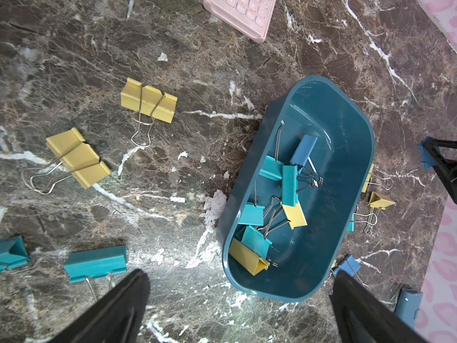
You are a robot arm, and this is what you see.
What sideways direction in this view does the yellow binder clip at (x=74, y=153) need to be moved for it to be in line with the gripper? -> Right.
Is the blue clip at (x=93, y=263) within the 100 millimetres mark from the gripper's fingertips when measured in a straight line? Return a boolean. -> False
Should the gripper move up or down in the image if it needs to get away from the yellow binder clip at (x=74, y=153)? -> Down.
